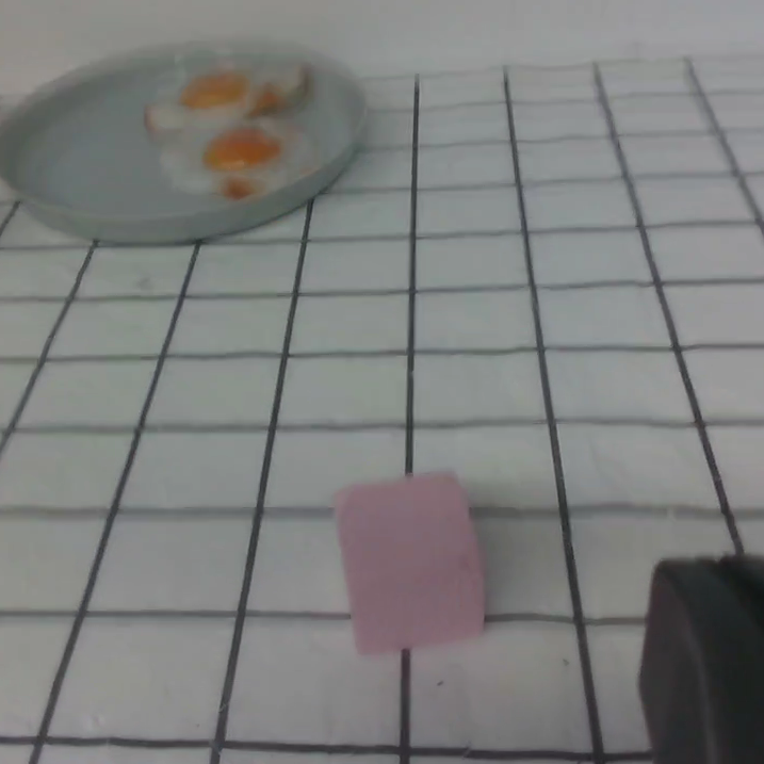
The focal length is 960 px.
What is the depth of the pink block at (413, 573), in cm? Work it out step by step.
Physical size ≈ 4.5 cm
Opposite edges: (399, 480), (425, 644)
Size in the image = sqrt((425 - 399)^2 + (644 - 480)^2) = 166 px
Distance = focal length * physical size / size in the image = 960 * 4.5 / 166 = 26.0 cm
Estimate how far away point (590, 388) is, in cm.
34.0
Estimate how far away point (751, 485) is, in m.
0.301
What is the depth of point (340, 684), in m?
0.262
